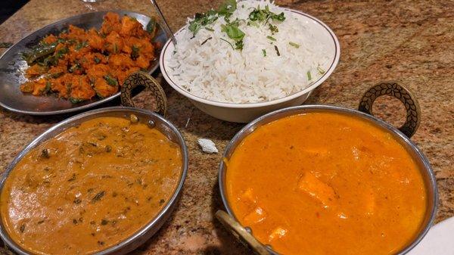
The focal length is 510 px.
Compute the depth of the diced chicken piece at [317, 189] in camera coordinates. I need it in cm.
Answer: 34.1 centimetres
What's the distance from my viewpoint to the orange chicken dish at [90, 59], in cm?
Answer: 50.7 centimetres
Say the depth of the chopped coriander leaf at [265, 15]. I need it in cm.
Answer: 46.5 centimetres
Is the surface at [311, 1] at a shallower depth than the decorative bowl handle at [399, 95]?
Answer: no
